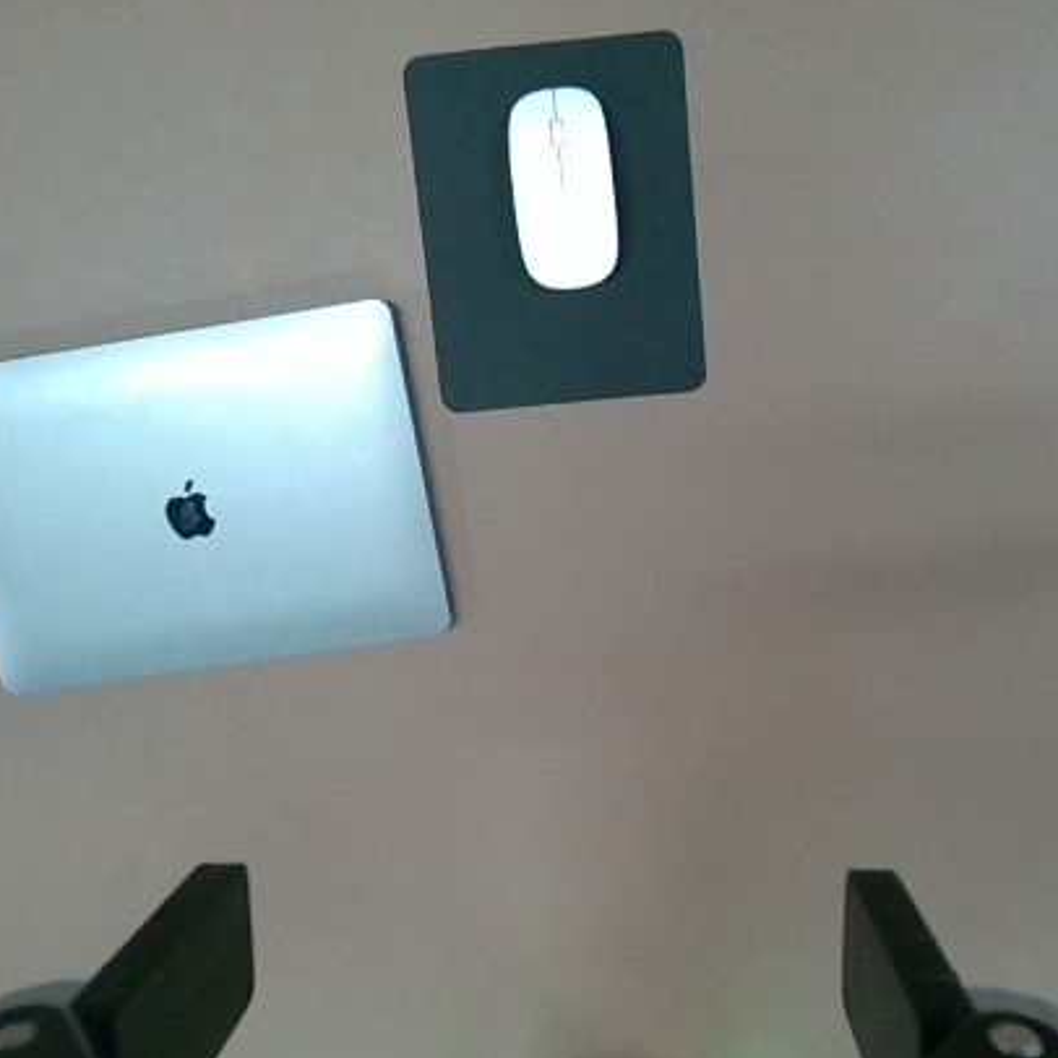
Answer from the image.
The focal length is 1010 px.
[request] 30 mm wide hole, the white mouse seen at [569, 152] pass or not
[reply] no
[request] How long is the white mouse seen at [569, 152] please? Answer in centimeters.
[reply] 11.2 cm
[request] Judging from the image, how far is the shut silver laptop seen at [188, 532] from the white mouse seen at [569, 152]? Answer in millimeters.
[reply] 334 mm
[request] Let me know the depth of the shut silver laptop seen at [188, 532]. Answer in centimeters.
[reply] 64.1 cm
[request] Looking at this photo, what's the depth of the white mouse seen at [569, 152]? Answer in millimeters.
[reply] 579 mm
